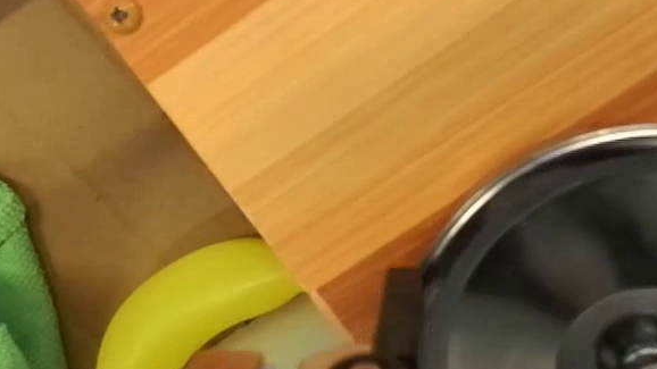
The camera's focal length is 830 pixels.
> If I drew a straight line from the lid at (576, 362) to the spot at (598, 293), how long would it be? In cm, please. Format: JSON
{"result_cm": 1.7}
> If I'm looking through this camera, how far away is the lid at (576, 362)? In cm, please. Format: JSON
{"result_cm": 17.5}
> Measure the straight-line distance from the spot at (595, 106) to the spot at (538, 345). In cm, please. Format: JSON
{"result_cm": 5.6}
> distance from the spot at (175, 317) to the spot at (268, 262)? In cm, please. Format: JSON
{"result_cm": 3.7}
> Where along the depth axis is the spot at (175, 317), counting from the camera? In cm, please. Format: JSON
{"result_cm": 29.1}
